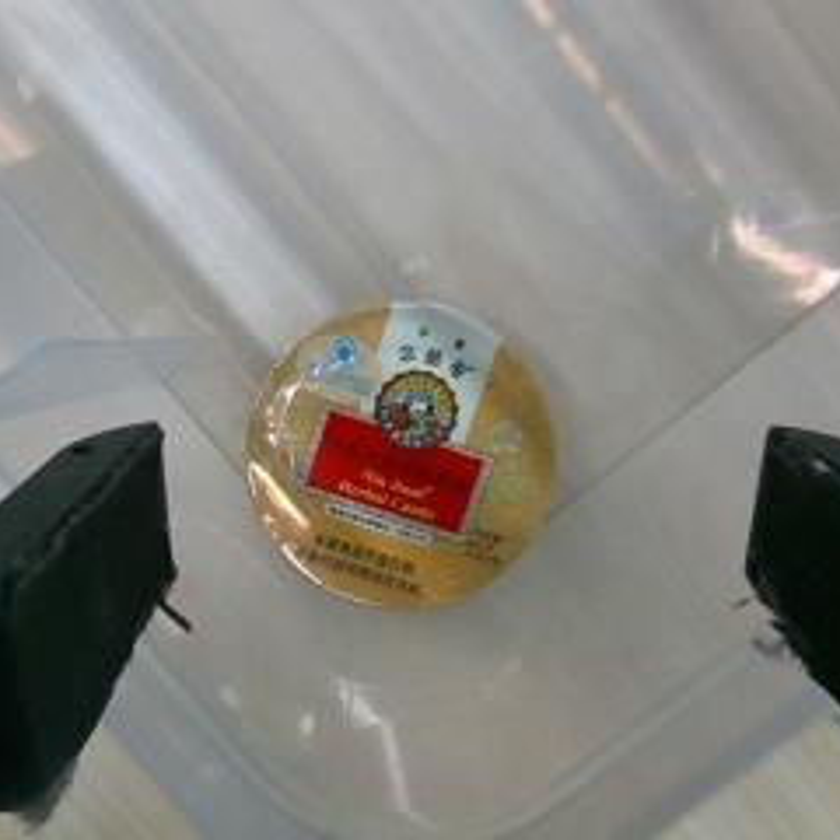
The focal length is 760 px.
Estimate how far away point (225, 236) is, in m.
0.189
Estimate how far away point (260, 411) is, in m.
0.169
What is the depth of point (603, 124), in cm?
18.7
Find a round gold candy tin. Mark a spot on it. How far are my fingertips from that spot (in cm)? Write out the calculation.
Where the fingertips would meet: at (454, 463), depth ~ 11.2 cm
Round gold candy tin: at (397, 432), depth ~ 16.8 cm
Forward = object depth - fingertip depth = 16.8 - 11.2 = 5.6 cm
Right of the fingertips ~ -0.8 cm
Down from the fingertips ~ -0.4 cm
Distance = sqrt(forward**2 + right**2 + down**2) = sqrt(5.6**2 + (-0.8)**2 + (-0.4)**2) = 5.7 cm
